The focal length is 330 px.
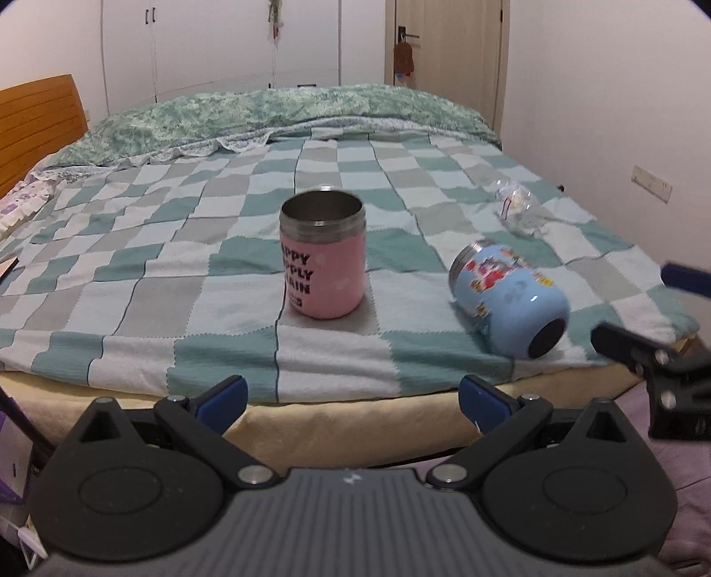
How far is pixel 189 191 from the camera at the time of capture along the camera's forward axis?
628mm

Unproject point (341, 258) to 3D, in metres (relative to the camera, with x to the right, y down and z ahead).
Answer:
(-0.014, -0.032, 0.286)

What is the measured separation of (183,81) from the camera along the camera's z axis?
1644mm

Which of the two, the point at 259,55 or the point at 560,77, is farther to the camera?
the point at 259,55

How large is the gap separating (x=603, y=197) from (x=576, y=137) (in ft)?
1.31

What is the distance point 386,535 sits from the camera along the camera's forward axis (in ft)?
0.16

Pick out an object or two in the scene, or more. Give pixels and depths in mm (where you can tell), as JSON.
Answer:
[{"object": "folded green quilt", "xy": [276, 116], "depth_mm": 942}, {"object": "pink steel cup", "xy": [323, 258], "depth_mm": 280}, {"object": "light blue cartoon-sticker cup", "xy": [511, 298], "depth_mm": 253}, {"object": "crumpled clear plastic bottle", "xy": [518, 209]}]

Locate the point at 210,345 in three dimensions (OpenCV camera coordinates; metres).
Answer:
(-0.133, 0.045, 0.278)

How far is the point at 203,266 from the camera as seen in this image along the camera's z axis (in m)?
0.38

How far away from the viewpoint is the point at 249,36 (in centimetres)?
155.3

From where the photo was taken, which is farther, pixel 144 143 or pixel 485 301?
pixel 144 143

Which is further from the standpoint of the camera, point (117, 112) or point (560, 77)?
point (117, 112)

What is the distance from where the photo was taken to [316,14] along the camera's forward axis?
1.53 metres

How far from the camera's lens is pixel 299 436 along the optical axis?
243 mm

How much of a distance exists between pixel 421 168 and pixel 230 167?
468mm

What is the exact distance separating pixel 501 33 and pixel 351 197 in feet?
8.11

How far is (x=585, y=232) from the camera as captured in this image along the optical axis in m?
0.47

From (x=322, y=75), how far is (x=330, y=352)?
213.5 centimetres
